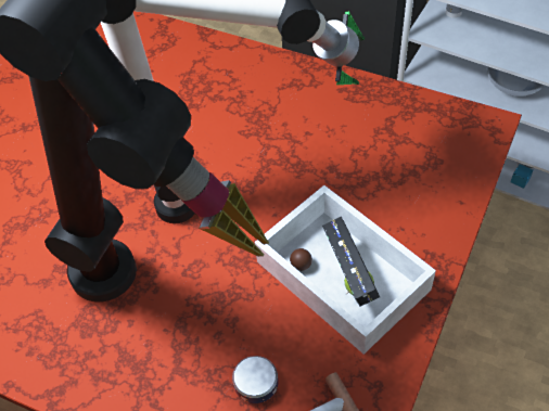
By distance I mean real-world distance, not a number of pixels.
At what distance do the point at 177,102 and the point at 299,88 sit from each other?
2.771 ft

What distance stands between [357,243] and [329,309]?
0.207 metres

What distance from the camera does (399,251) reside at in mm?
1538

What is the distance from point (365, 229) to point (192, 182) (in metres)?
0.549

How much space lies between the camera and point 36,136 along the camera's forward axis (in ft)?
6.116

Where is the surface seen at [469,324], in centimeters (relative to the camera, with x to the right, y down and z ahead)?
(55.0, 33.6, 218.8)

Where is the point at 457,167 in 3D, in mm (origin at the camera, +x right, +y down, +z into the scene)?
(407, -84, 1747)

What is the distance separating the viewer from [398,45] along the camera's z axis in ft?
8.133

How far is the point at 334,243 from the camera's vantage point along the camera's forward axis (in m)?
1.536

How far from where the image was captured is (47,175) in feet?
5.879

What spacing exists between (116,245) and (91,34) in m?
0.677

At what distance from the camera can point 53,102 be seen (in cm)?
110.7

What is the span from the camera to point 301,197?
1.719 metres

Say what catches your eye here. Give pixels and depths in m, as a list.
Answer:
- can (255, 380): 1.433 m
- ball (301, 259): 1.571 m
- box (350, 261): 1.502 m

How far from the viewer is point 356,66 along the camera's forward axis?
253.0 cm
